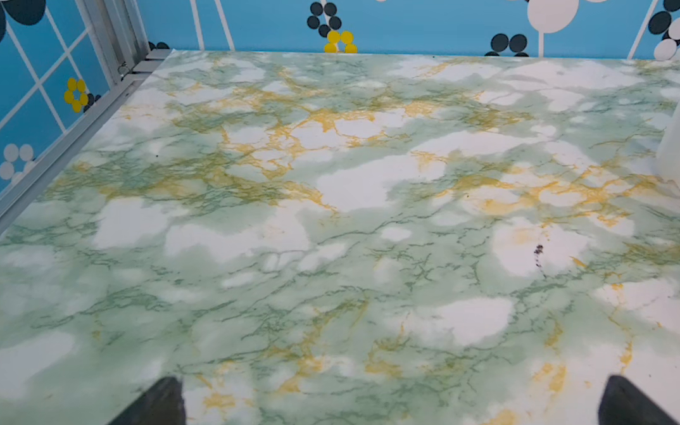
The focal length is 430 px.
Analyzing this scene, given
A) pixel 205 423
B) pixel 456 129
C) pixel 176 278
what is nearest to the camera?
pixel 205 423

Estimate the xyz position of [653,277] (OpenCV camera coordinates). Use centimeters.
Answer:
(17.5, 3.4, 22.4)

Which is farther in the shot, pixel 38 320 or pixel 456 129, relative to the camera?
pixel 456 129

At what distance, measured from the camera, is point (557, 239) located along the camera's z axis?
0.813ft

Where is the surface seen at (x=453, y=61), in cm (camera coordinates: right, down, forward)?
(11.9, -14.7, 41.4)

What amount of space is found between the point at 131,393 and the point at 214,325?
0.135 feet

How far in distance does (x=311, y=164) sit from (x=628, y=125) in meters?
0.26

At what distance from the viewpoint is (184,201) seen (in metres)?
0.29

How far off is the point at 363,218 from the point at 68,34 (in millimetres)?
352

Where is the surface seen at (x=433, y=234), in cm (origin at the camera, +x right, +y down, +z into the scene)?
(5.9, 1.1, 25.8)

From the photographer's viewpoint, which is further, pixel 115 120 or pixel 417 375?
pixel 115 120

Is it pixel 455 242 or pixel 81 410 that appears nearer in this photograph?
pixel 81 410

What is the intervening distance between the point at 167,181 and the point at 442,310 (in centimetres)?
20.3

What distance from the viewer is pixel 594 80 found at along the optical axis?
0.37m

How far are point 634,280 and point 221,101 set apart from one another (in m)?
0.33

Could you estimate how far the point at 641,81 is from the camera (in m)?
0.37

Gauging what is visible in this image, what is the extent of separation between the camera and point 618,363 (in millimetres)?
196

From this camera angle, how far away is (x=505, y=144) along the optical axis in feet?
1.03

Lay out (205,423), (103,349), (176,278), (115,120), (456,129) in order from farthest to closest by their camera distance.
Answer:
(115,120)
(456,129)
(176,278)
(103,349)
(205,423)

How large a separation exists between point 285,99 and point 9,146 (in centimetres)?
22.5

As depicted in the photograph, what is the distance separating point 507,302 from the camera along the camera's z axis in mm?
223

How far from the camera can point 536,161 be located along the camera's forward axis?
0.976ft

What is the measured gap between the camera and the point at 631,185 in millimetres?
275
